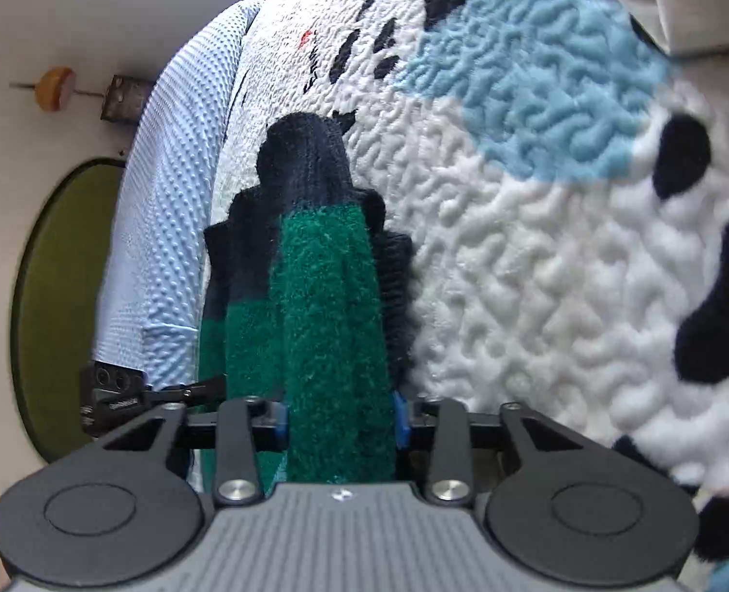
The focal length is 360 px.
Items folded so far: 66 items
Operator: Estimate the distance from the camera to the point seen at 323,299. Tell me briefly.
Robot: About 11.7cm from the camera.
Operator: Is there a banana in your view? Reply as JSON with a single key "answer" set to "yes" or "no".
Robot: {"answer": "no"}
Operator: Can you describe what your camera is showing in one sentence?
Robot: My gripper is at a folded green and dark ribbed-edged fabric item lying on a white quilted cover with black and light blue patches, with a pale blue dotted fabric and a round green object off to the left.
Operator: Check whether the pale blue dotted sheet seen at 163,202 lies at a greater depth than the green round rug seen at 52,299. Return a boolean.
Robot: False
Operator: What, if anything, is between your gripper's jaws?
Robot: Folded green and dark fabric
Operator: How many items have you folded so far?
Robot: I have folded 66 items so far.
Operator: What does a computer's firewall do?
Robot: It monitors network traffic and blocks connections that its rules don't allow.
